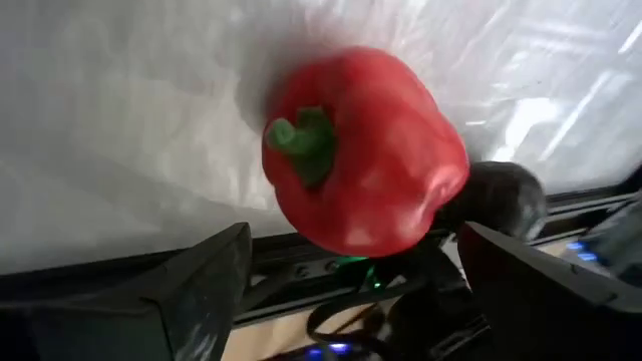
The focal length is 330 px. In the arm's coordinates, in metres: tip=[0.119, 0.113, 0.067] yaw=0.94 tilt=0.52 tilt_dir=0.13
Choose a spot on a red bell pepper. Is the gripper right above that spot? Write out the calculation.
Red bell pepper: at (362, 150)
Going straight down, the gripper lands at: (331, 194)
Offset right in the image ≈ 0.013 m
Offset up in the image ≈ 0.017 m
Image right, in the arm's axes = (cos(yaw), sin(yaw)) = (cos(0.94), sin(0.94)) = (0.590, 0.808)
Image up, in the arm's axes = (-sin(yaw), cos(yaw)) = (-0.808, 0.590)
Move = offset right × image right + offset up × image up = 0.013 × (0.590, 0.808) + 0.017 × (-0.808, 0.590) = (-0.006, 0.021) m
Goal = tip + move = (0.119, 0.113) + (-0.006, 0.021) = (0.113, 0.134) m
Distance to move = √((-0.006)² + 0.021²) = 0.022 m
Lined up (within 0.02 m)? 0.022 ≥ 0.02, so no
